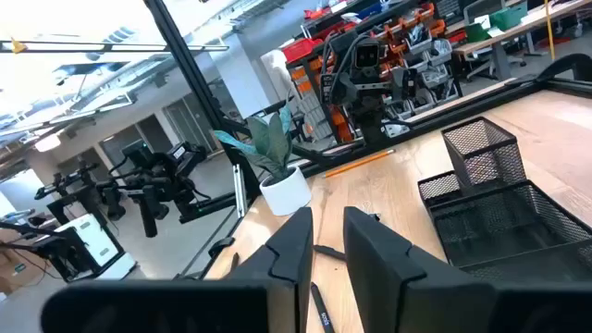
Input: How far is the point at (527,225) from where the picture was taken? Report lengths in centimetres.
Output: Approximately 31.3 centimetres.
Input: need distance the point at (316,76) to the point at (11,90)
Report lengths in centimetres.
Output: Close to 380.2 centimetres.
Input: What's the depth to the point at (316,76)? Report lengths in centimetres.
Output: The camera is 268.7 centimetres from the point at (316,76).
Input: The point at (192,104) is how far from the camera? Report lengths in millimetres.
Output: It's about 4926 millimetres away.
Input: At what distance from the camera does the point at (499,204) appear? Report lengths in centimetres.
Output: Approximately 32.4 centimetres.
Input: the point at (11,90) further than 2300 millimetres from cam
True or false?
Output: true
